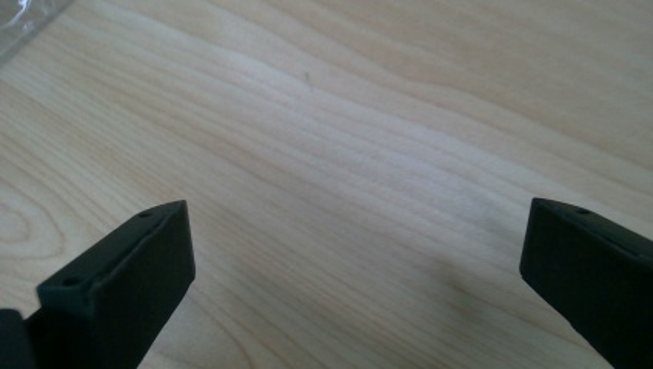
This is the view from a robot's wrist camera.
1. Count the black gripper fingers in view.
Two fingers.
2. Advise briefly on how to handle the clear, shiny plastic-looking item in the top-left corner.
Pinch it gently by an edge.
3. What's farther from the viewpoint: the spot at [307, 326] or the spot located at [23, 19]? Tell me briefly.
The spot located at [23, 19] is further.
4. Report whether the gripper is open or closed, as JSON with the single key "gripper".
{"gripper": "open"}
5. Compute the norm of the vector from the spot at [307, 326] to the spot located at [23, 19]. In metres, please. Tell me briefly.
That's roughly 0.177m.
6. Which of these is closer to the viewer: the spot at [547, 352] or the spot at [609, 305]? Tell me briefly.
Looks like the spot at [609, 305].
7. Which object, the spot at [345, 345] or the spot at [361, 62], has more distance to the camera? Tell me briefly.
I'd go with the spot at [361, 62].
